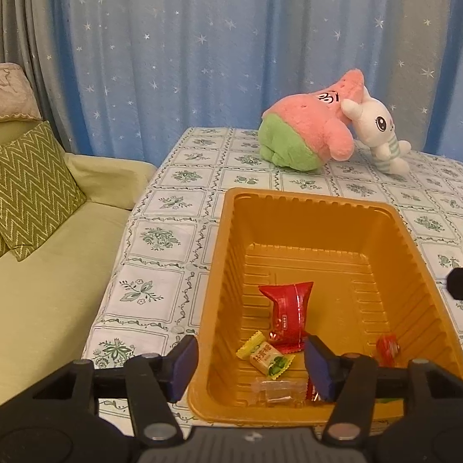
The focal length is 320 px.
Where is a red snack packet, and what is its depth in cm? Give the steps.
Location: (289, 313)
Endpoints: (285, 284), (291, 352)
Size in pixels = √((291 - 285)² + (352 - 284)²) = 68 px
Actual size ≈ 6.3 cm
Distance = focal length · actual size / size in pixels = 320 · 6.3 / 68 = 29.6 cm
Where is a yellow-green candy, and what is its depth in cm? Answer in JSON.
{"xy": [267, 357], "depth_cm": 26.5}
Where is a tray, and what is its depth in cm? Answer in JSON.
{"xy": [421, 269], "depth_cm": 28.6}
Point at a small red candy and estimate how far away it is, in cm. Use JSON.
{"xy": [388, 347], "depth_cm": 26.6}
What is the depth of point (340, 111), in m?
0.51
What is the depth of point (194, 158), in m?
0.58
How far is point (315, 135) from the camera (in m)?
0.48
